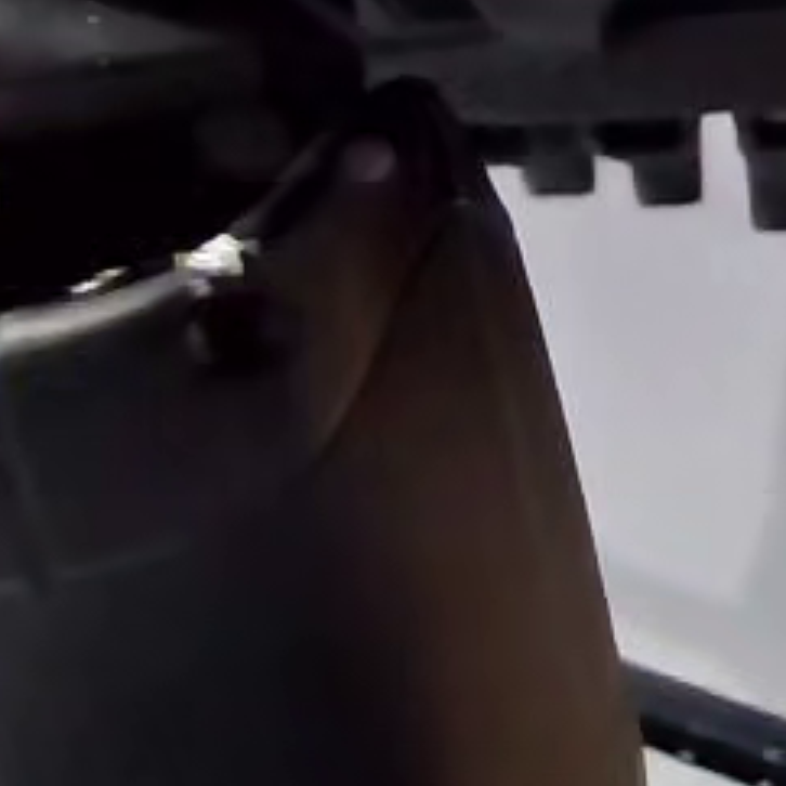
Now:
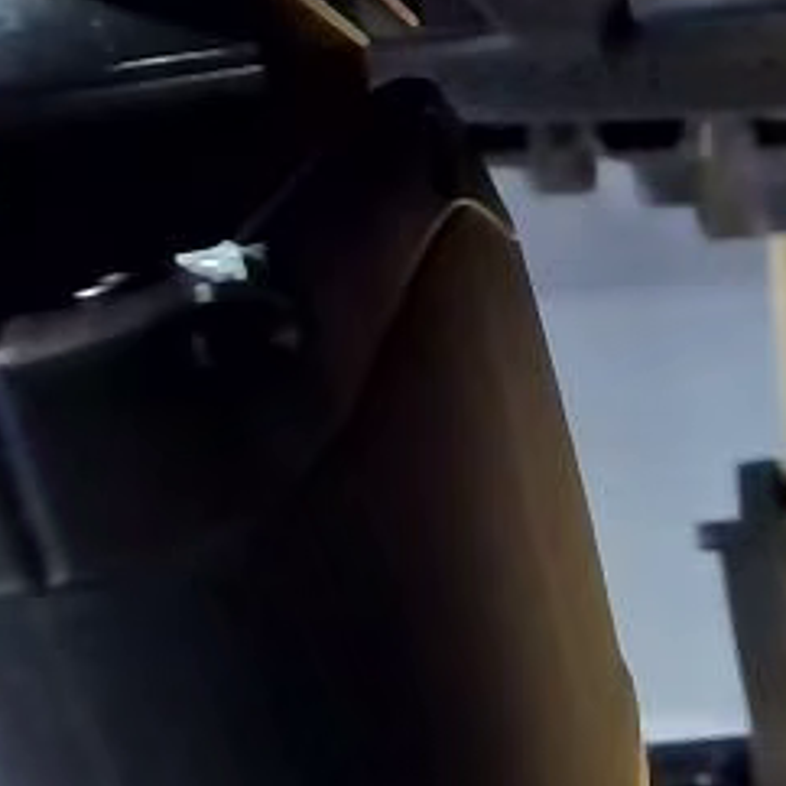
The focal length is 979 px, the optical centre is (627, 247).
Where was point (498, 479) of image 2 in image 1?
on the gripper
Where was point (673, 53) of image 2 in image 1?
on the gripper
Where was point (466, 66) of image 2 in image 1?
on the gripper
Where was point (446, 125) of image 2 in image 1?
on the gripper
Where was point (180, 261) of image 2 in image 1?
on the gripper
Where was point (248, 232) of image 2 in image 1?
on the gripper
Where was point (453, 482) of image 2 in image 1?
on the gripper
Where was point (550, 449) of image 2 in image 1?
on the gripper
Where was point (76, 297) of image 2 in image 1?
on the gripper
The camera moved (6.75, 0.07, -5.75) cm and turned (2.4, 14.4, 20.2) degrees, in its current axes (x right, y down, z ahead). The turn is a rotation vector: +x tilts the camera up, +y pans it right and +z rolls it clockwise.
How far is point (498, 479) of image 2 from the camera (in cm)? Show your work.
In image 1: it moves with the camera, so can't triangulate
Depth by eye ≈ 6.9 cm
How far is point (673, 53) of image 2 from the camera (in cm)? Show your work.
In image 1: it moves with the camera, so can't triangulate
Depth by eye ≈ 7.5 cm
